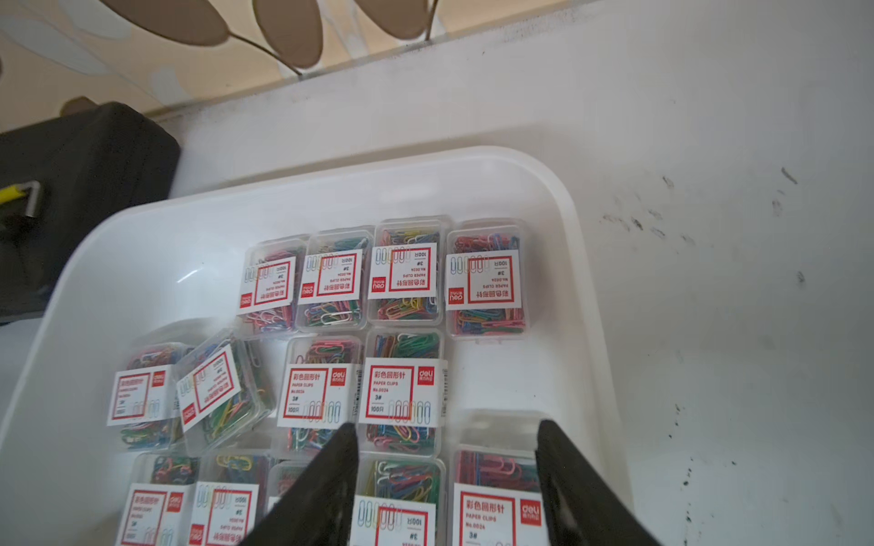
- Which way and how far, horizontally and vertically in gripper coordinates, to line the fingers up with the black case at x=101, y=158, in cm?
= left: 31.9 / up: 4.6
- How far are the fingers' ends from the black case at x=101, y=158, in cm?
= 39.6
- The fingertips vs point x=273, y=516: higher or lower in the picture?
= higher
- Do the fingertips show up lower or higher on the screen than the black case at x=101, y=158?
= lower
